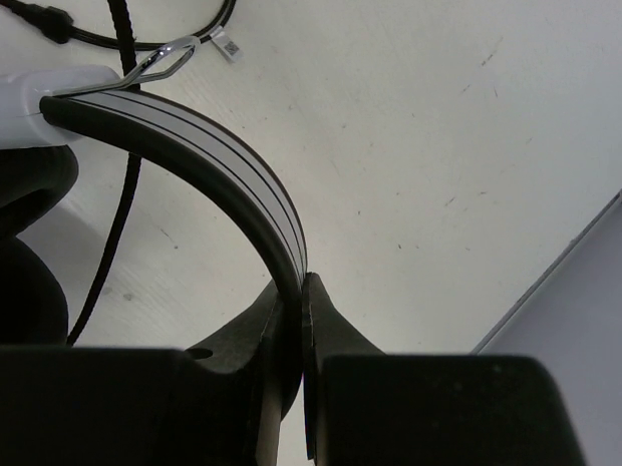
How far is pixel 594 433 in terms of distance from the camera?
402mm

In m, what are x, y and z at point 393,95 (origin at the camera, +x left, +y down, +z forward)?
(-0.069, -0.114, 0.326)

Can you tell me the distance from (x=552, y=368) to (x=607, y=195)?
23.3cm

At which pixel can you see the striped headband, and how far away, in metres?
(198, 142), 0.107 metres

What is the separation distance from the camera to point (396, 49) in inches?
12.41

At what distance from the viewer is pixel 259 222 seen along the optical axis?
4.11 inches

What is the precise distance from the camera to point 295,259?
121 mm

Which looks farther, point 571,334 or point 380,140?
point 571,334

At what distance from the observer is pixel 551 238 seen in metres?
0.47

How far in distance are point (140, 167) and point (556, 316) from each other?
0.52 m

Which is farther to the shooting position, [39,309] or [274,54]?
[274,54]

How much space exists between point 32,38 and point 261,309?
223 millimetres

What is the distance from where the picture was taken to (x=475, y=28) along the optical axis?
0.34m

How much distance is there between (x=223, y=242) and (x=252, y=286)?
0.04m

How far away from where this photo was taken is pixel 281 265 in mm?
108

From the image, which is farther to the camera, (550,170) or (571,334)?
(571,334)

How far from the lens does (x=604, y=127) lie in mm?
459

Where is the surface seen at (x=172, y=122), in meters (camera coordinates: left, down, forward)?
(0.038, -0.030, 0.108)
